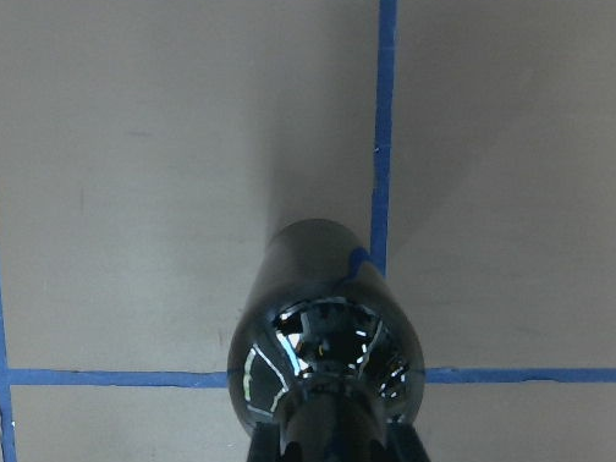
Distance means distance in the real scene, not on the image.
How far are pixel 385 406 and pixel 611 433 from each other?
0.917ft

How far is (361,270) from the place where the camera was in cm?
22.7

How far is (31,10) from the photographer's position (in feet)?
1.049

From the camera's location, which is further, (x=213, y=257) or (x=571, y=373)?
(x=571, y=373)

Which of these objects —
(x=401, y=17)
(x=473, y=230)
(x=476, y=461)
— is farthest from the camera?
(x=476, y=461)

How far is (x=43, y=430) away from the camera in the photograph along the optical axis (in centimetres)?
36.1

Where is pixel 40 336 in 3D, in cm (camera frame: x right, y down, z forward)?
(-16.9, 6.7, 35.1)

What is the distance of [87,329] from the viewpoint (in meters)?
0.352

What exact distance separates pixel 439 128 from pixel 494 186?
0.161 feet

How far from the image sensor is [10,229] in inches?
13.37

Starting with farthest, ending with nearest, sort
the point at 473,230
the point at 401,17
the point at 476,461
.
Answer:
the point at 476,461 → the point at 473,230 → the point at 401,17

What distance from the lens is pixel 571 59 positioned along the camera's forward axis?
0.338 m

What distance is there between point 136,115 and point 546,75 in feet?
0.792

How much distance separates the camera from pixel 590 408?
37.5 centimetres

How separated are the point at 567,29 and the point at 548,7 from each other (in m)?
0.017

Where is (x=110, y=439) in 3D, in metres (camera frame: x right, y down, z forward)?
(-0.130, 0.138, 0.364)

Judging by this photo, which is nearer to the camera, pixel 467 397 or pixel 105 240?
pixel 105 240

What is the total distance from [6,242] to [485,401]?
0.321 metres

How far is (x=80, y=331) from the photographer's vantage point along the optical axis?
35.2 cm

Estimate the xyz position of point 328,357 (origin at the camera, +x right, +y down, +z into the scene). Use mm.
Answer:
(6, 40, 177)

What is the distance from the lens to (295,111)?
13.21 inches

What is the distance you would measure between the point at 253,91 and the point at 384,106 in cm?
7.7
